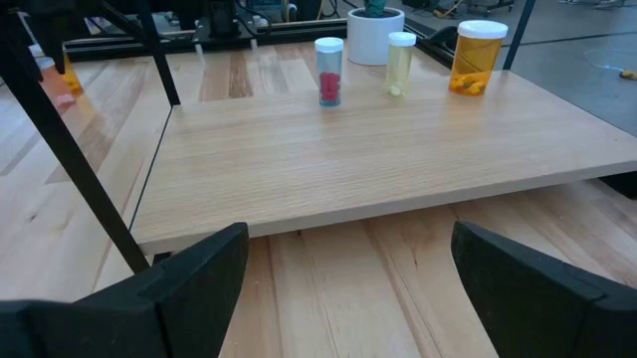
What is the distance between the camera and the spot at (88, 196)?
approximately 15.9 cm
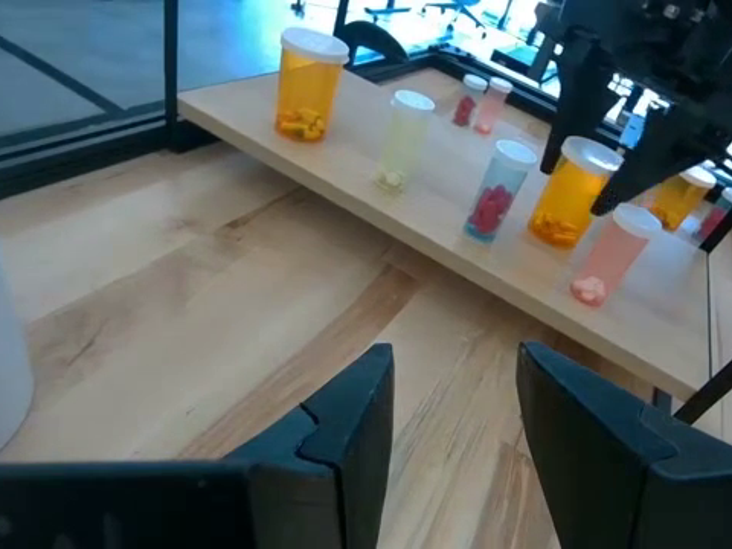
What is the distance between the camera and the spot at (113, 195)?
approximately 33.5 cm
